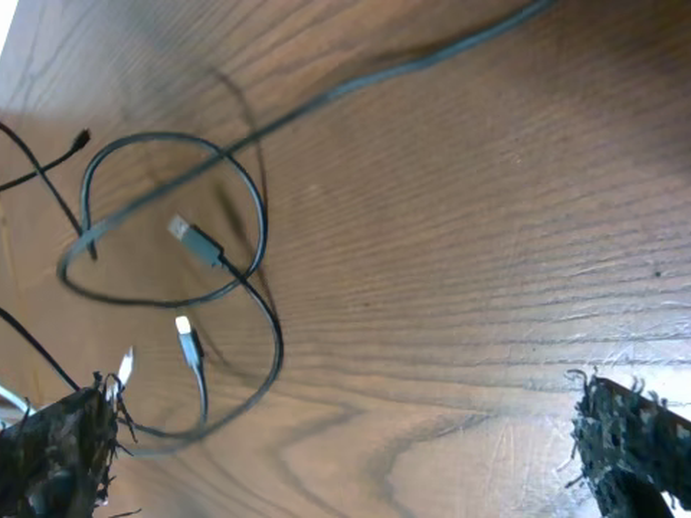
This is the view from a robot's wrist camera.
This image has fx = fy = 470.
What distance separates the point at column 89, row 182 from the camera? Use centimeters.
That's 49.6cm.
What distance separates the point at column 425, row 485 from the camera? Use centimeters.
That's 23.6cm.
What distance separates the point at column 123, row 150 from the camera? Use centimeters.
That's 42.7cm.
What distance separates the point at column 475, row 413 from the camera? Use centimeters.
That's 21.0cm.
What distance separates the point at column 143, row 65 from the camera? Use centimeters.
That's 37.8cm.
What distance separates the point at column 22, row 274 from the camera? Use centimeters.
That's 77.8cm.
